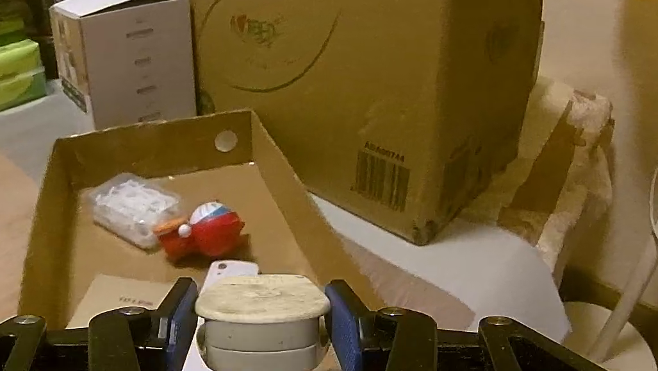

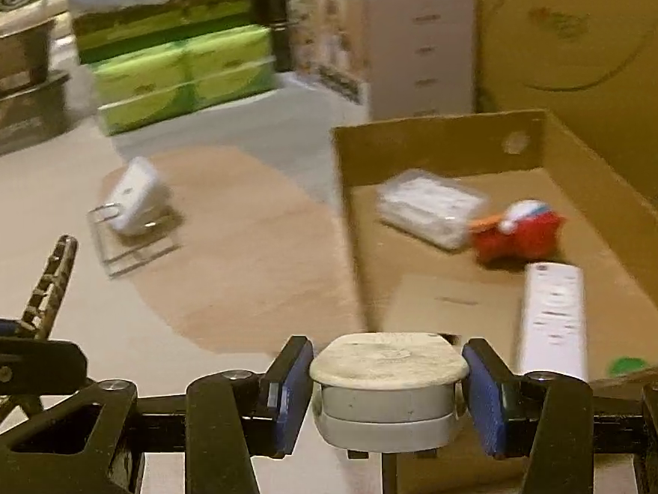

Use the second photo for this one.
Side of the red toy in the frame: right.
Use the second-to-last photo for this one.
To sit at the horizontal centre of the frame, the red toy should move right.
